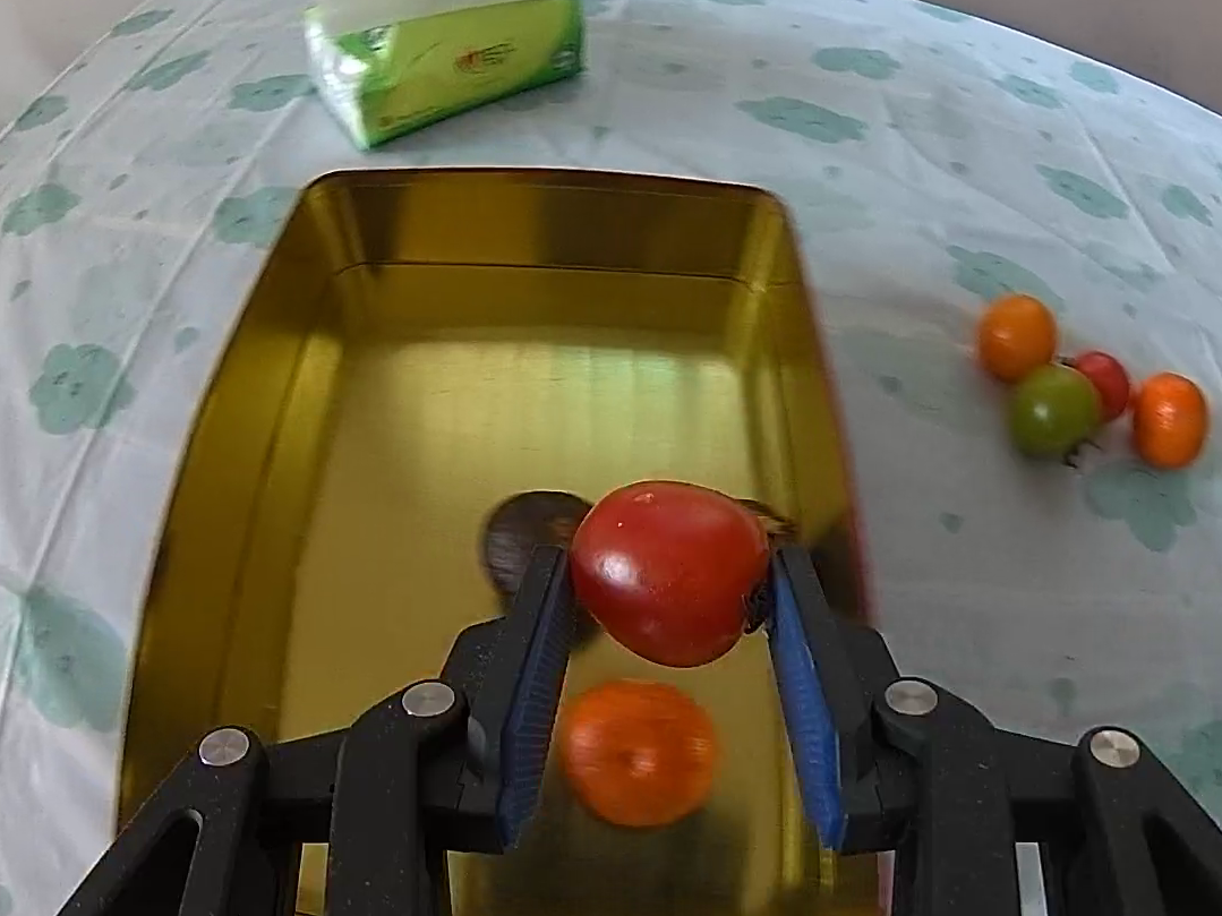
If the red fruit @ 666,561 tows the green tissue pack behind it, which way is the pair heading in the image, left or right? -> right
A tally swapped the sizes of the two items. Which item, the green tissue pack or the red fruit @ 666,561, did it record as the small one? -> the green tissue pack
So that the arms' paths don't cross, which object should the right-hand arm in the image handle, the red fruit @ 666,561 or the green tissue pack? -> the red fruit
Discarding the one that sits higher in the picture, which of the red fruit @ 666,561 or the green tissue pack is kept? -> the red fruit
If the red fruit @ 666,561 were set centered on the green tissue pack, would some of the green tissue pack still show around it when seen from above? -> yes
